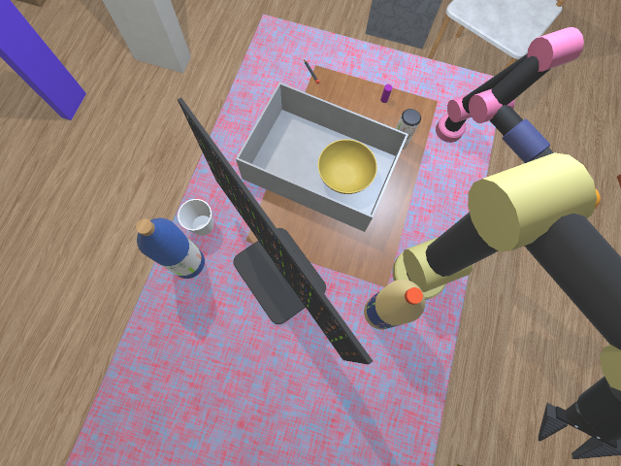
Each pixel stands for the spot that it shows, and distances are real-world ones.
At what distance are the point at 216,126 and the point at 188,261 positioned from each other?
457 mm

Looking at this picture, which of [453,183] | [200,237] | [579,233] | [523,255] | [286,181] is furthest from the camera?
[523,255]

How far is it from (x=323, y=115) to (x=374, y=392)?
29.78 inches

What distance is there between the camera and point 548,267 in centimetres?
53.1

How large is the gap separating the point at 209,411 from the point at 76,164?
1.716m

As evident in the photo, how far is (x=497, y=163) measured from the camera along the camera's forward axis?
2150 millimetres

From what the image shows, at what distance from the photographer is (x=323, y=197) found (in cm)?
97.8

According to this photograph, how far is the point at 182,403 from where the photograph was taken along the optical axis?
93.5 cm

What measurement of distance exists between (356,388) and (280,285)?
1.038 ft

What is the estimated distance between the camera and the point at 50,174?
205.2 cm

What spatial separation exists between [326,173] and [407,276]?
1.188ft

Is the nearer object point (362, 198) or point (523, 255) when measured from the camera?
point (362, 198)

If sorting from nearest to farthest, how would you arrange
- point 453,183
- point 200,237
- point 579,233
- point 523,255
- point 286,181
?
point 579,233 → point 286,181 → point 200,237 → point 453,183 → point 523,255

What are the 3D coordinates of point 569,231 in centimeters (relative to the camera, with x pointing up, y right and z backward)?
(0.2, 33.3, -50.0)

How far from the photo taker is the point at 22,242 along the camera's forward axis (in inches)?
76.36

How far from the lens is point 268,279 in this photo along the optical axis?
101.8 cm

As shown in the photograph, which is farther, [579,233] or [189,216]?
[189,216]

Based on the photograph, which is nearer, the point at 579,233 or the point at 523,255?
the point at 579,233

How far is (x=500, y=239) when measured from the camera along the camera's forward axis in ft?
1.760

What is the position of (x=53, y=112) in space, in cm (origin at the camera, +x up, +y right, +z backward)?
(67.3, -143.0, -216.2)

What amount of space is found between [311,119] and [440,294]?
0.619m

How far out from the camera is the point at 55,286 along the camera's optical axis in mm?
1880

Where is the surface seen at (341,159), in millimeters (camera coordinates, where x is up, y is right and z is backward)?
(213, 89, -1126)
